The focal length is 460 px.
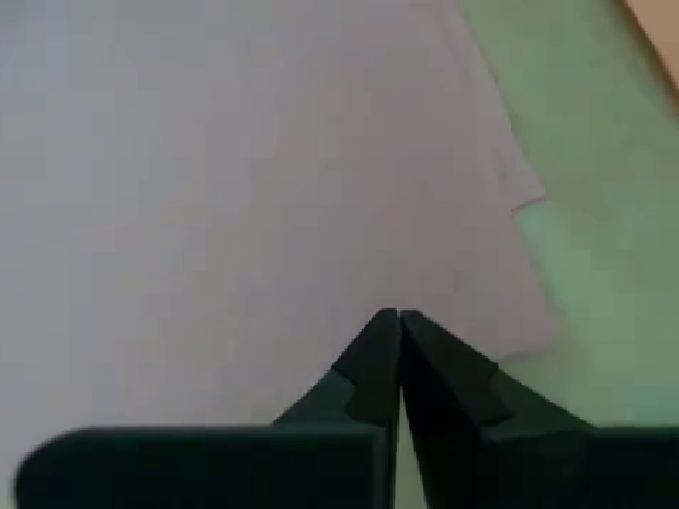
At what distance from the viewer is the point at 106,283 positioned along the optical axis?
0.570ft

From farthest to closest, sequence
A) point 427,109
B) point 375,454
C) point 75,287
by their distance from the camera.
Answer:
point 75,287 > point 427,109 > point 375,454

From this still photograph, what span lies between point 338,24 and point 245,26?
1.58 inches

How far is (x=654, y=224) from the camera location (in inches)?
4.90

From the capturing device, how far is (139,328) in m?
0.165

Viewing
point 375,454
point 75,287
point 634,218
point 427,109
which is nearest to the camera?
point 375,454

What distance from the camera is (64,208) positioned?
0.189 meters

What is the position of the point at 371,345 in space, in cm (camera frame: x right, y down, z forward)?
(0.6, 1.6, 8.2)

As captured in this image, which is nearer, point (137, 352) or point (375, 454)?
point (375, 454)

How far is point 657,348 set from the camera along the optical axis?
0.382 ft

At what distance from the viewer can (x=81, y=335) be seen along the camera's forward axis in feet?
0.562

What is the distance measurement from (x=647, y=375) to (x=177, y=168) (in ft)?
0.549

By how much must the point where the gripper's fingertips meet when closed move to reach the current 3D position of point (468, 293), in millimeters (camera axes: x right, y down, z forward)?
(22, -7, 26)

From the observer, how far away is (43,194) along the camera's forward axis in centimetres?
19.5

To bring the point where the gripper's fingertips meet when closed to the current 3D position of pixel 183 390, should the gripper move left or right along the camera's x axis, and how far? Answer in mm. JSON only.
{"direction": "left", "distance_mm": 67}

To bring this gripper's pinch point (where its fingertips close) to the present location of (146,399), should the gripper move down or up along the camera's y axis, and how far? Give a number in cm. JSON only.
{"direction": "down", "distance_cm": 3.0}

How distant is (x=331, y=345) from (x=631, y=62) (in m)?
0.128

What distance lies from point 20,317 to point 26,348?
0.013 meters

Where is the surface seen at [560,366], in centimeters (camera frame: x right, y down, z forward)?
(6.1, 3.1, 12.2)

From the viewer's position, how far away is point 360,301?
0.472 ft

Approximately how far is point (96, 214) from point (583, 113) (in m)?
0.178

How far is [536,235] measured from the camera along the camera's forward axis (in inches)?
5.24

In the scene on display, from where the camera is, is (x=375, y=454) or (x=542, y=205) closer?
(x=375, y=454)

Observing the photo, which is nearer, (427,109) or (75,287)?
(427,109)

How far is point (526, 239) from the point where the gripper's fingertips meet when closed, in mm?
53

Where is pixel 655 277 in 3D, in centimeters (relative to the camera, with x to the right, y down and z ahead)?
(8.7, 0.6, 12.1)

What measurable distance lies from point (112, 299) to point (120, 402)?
0.037m
